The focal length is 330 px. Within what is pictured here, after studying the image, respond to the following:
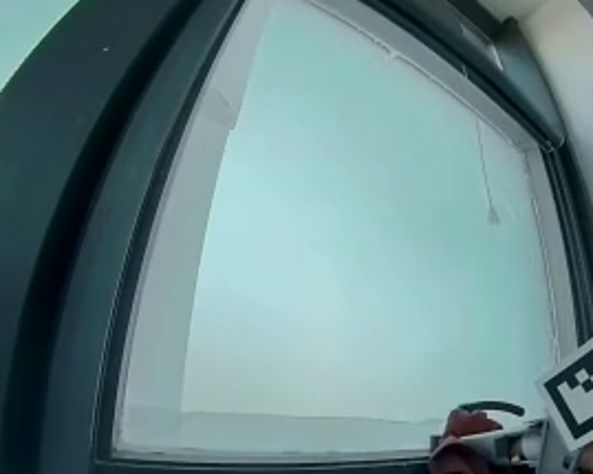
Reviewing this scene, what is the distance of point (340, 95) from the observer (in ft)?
1.705

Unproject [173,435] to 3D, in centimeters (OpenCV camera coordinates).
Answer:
(-10.8, 15.7, 23.8)

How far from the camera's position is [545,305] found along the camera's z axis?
587 millimetres

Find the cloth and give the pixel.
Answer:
(472, 461)

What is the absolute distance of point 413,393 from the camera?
1.150 feet

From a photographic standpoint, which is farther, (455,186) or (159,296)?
(455,186)

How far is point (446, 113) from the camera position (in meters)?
0.667

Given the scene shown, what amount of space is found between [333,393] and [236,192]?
23.5 centimetres

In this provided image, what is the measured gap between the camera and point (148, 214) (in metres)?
0.258

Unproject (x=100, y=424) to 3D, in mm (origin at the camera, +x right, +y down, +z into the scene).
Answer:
(-130, 109, 177)

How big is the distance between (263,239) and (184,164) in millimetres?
113

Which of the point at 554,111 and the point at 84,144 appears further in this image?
the point at 554,111

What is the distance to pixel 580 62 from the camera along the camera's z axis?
2.718 feet

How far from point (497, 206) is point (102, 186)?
0.664 metres

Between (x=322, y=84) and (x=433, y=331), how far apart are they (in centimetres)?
39.6

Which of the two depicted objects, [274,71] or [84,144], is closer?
[84,144]

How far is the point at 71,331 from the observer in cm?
17.6

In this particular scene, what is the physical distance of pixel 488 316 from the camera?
1.557ft
